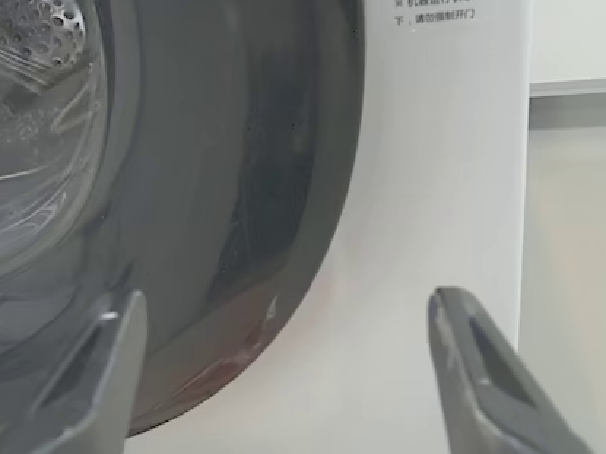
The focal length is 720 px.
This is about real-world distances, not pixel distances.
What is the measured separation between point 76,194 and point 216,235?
0.074m

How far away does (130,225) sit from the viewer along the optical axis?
1.104ft

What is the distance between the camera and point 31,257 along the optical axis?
1.189 feet

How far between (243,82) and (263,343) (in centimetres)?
13.6

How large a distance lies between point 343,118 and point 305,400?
0.637 ft

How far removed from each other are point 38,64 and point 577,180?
0.734 meters

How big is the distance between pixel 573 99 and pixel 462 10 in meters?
0.847

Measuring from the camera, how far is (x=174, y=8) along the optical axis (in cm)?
27.7

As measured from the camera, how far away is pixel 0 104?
0.363 m

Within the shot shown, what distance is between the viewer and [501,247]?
1.156ft

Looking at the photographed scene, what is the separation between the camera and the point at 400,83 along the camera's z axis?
30.4 centimetres

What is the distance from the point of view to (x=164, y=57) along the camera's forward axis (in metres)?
0.290

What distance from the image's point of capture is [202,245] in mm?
329

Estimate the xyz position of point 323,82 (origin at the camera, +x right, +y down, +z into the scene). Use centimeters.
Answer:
(0.8, -5.5, 28.3)

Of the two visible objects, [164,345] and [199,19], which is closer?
[199,19]

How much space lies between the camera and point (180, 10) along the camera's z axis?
0.908 ft

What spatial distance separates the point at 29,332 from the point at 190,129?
151 millimetres

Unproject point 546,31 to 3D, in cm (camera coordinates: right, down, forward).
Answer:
(29.1, -23.3, 88.0)

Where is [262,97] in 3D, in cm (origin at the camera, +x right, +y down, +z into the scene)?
(-1.6, -5.0, 28.7)
